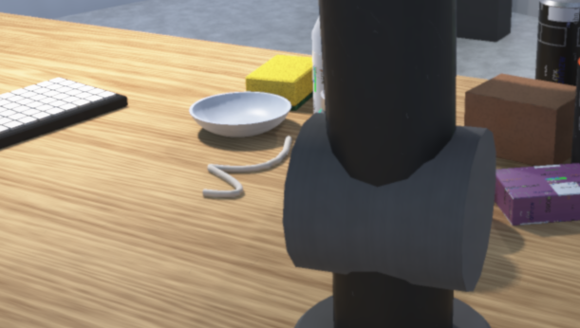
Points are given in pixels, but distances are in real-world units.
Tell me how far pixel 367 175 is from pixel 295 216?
5.3 centimetres

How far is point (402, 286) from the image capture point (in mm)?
670

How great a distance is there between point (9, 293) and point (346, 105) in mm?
377

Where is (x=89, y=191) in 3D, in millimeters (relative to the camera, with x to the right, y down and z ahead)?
(-196, 27, 1057)

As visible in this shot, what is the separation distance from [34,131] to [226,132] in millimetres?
221

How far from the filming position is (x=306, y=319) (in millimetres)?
743

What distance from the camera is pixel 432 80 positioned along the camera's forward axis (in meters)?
0.617

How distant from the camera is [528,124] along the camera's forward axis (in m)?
1.072

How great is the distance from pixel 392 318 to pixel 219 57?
858mm

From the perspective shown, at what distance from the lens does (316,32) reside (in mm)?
1083

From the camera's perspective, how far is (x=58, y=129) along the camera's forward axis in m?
1.231

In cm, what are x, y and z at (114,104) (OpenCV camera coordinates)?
(-20.9, -7.1, 128.3)

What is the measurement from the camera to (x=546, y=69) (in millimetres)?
1238

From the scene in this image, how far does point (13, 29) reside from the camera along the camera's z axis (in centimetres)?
166.6

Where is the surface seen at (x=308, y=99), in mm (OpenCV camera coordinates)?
(22, -78, 1295)

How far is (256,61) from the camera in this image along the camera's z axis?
146.3cm
